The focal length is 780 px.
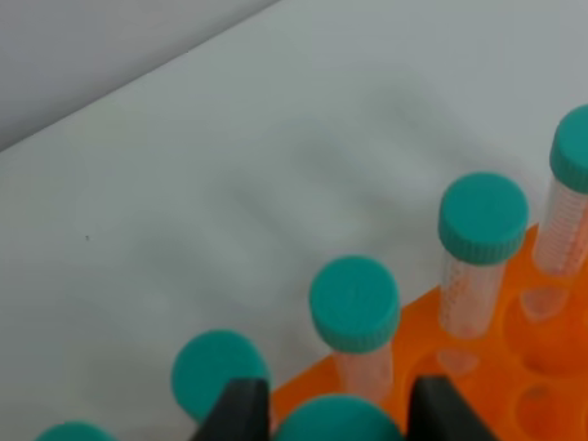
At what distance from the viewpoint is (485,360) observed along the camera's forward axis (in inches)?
8.95

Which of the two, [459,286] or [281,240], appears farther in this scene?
[281,240]

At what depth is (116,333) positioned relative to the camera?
30.2cm

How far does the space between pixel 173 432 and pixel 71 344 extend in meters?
0.056

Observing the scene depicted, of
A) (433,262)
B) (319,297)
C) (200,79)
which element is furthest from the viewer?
(200,79)

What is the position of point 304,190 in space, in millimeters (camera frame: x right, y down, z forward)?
(5, -13, 330)

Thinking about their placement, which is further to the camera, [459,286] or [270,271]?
[270,271]

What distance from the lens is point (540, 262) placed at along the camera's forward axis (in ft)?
0.748

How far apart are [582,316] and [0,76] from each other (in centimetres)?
24.9

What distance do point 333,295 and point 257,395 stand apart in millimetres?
58

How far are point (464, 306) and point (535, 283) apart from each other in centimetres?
3.2

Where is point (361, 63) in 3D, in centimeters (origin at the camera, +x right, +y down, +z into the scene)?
(3.1, -7.2, 36.3)

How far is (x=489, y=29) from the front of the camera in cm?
36.5

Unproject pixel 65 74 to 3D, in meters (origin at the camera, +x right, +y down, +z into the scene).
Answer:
(-0.101, -0.065, 0.354)

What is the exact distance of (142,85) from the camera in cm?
36.9

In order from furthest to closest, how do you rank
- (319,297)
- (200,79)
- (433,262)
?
(200,79) > (433,262) > (319,297)

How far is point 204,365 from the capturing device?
165mm

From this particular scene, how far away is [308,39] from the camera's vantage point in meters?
0.373

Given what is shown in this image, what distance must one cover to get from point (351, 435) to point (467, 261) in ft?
0.268

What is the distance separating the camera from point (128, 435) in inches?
10.83

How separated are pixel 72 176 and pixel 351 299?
21.3 centimetres

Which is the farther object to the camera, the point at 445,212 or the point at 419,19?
the point at 419,19

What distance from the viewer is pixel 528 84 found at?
34.6cm
